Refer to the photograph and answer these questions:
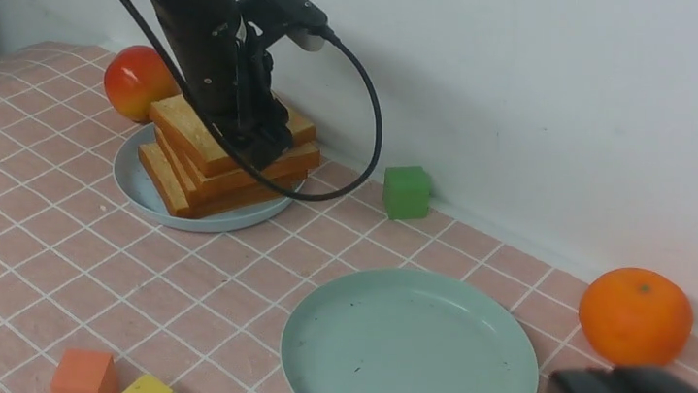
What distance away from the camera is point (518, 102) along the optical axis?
2.433 ft

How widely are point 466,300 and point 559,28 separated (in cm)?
22.1

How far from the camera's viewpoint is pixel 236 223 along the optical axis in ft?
2.573

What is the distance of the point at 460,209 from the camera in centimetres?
82.8

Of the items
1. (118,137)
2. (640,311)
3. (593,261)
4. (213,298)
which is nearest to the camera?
(640,311)

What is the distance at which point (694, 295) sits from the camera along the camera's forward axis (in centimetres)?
72.0

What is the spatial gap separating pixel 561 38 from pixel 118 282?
40.3 centimetres

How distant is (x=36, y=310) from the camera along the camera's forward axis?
69.4cm

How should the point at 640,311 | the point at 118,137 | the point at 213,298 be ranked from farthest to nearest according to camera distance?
the point at 118,137, the point at 213,298, the point at 640,311

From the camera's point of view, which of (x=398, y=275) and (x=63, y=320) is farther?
(x=398, y=275)

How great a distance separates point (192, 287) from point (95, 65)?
416 mm

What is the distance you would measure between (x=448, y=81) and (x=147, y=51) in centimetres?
30.9

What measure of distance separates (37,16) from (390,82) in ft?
1.858

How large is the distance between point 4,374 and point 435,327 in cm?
33.3

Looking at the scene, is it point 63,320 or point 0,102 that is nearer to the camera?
point 63,320

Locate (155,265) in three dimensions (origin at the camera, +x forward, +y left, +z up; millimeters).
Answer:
(747, 167, -60)

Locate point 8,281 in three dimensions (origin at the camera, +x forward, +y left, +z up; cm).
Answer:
(71.7, 28.7, -7.2)

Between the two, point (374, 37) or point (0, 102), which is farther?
point (0, 102)

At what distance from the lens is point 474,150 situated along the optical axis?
2.599 ft

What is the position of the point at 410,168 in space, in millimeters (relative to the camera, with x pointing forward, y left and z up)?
(821, -56, 26)

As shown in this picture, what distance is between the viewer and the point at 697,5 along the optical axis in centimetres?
62.0

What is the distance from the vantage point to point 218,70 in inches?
25.88

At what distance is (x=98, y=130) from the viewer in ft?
2.999
